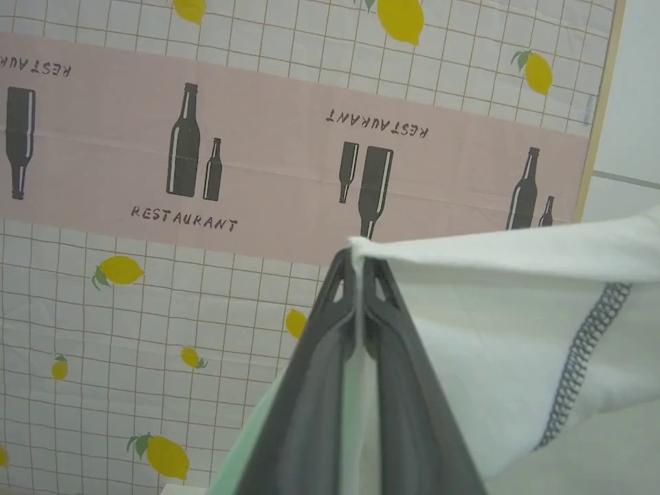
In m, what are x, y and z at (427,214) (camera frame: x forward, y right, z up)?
(0.597, 0.175, 0.061)

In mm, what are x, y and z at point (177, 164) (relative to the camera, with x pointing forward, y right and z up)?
(563, -254, 139)

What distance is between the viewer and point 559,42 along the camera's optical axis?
56.5 cm

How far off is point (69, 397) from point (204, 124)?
0.553 meters

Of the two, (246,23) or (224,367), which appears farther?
(224,367)

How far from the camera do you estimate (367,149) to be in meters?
0.573

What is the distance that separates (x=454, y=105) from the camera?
0.571 metres

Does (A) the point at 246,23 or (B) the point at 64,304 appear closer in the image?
(A) the point at 246,23

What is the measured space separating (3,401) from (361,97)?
0.855m

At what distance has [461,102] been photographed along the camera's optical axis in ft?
1.873

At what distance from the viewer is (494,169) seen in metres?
0.593

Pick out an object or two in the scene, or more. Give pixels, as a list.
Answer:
- garment [491,330]

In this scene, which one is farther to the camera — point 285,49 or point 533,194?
point 533,194

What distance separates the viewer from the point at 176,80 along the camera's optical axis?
0.539 meters

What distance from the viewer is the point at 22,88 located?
0.529 meters

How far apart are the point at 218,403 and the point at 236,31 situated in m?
0.649

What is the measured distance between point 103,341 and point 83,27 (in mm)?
523

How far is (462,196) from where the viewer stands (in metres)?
0.597
